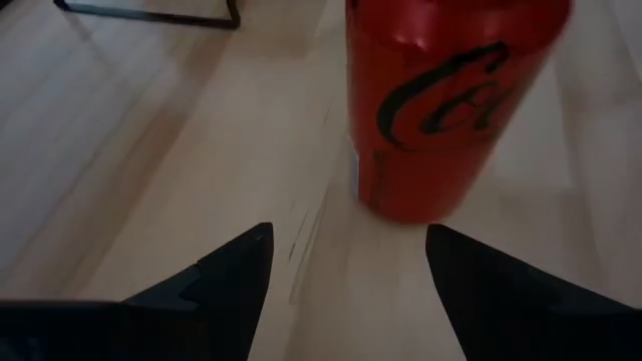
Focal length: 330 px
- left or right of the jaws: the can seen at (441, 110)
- right
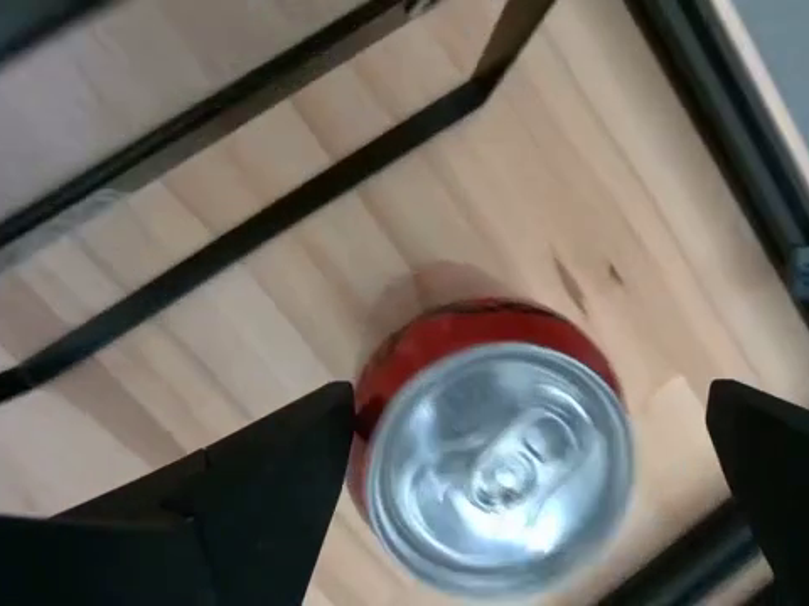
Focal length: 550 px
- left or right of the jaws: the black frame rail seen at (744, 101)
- right
